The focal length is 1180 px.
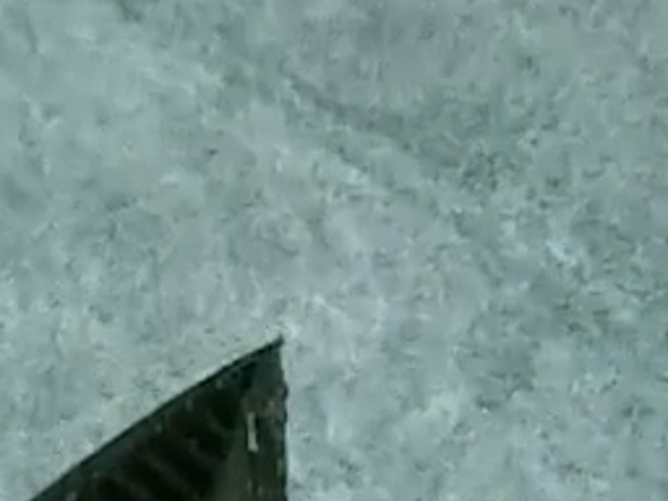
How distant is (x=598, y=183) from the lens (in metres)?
0.191

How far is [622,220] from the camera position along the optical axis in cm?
19.2

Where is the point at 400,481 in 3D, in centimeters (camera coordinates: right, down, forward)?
(1.1, 3.8, 19.5)

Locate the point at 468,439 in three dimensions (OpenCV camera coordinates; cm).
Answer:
(2.2, 3.1, 19.5)

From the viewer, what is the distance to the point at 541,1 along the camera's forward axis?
0.620 feet

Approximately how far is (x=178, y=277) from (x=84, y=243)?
0.054 ft

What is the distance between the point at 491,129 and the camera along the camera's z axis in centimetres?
19.1

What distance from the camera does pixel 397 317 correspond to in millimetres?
193

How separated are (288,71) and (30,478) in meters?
0.080

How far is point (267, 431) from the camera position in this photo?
0.408 feet

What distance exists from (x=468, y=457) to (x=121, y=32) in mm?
90

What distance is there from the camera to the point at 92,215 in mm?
193

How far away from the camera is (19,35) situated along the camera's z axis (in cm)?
19.1

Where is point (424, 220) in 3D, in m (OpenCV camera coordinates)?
(0.015, -0.005, 0.192)

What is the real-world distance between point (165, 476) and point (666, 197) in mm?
111

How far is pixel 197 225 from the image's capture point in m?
0.193

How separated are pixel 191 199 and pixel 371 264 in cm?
3.1

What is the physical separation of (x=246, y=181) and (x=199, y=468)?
0.281 feet
